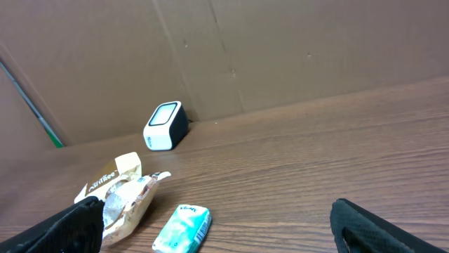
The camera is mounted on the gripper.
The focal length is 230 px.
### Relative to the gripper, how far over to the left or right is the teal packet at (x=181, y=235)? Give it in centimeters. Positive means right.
-5.4

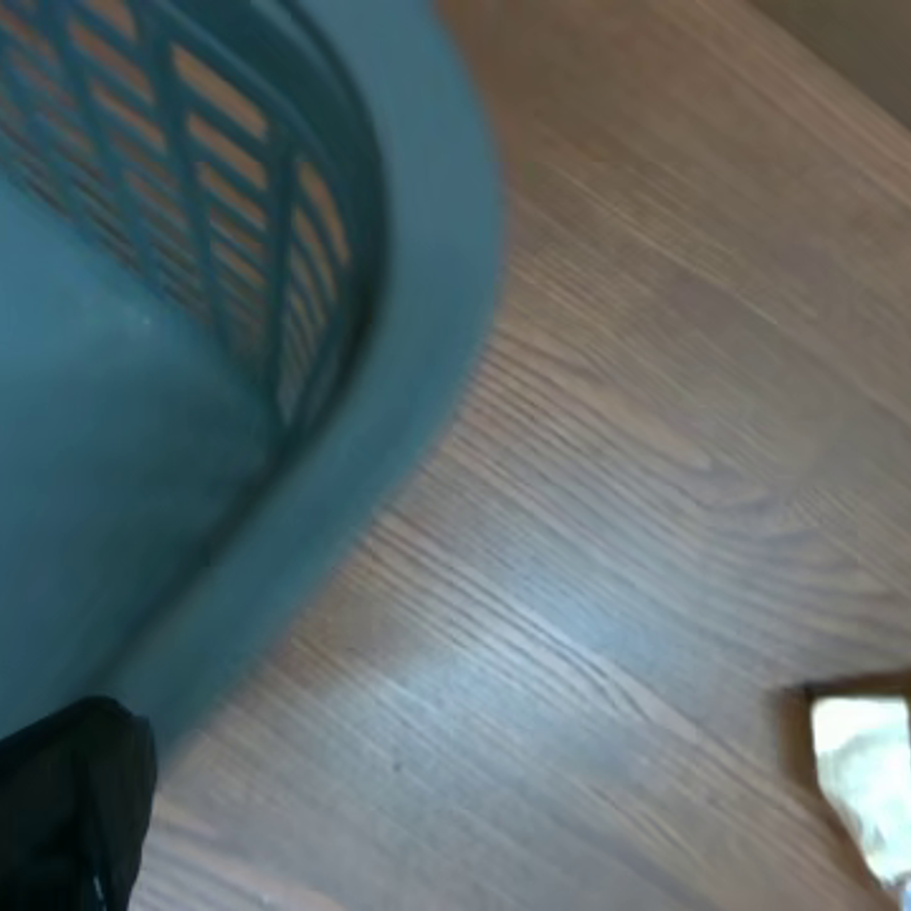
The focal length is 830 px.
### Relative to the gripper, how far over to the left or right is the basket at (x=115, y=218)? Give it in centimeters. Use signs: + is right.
-16.0

